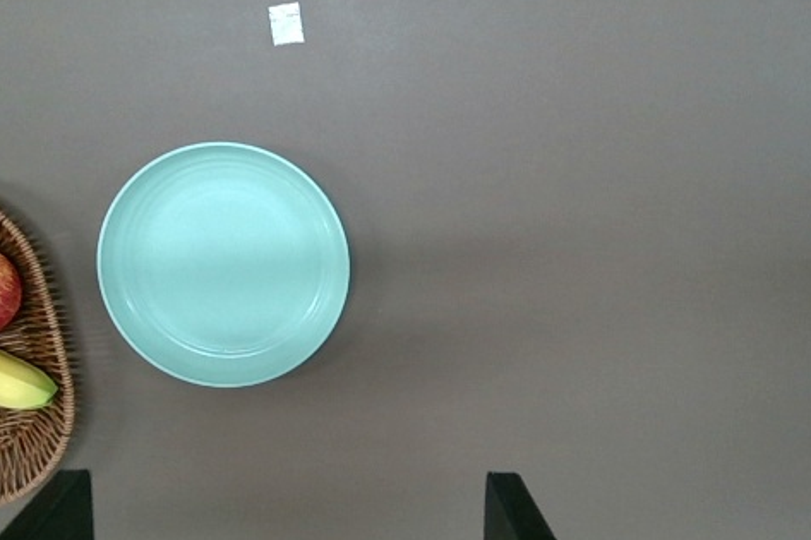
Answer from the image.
From the small paper scrap, is the gripper toward the right or left edge of the image?
right

On screen, must the pale mint-green plate at (222, 246) move down or up to reach the small paper scrap?
up

Hey, if I nudge the gripper 86cm forward, are the fingertips going to end up short of the pale mint-green plate at (222, 246)? Reply YES or NO.
NO

Hey, is the pale mint-green plate at (222, 246) off to the left of your fingertips? Reply YES or NO.
YES

Along the gripper's pointing axis, does a displacement of 30cm leave the fingertips short of the plane level with the small paper scrap? Reply YES or NO.
YES

